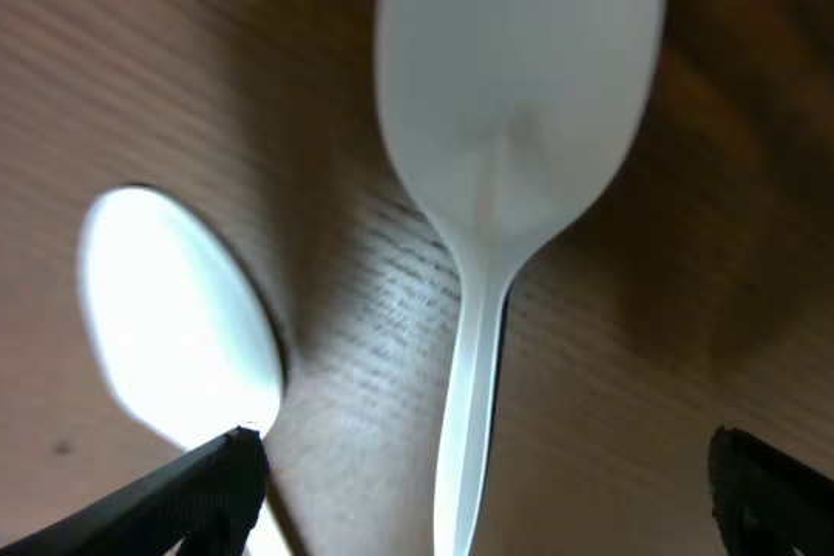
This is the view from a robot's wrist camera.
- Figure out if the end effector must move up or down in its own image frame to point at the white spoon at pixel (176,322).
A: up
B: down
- A
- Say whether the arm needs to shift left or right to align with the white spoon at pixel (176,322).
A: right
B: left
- B
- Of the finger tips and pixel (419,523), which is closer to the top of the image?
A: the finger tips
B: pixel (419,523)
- A
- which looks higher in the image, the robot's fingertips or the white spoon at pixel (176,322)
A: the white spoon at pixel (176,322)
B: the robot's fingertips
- A
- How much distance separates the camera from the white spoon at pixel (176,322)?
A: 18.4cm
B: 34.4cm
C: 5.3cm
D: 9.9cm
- D
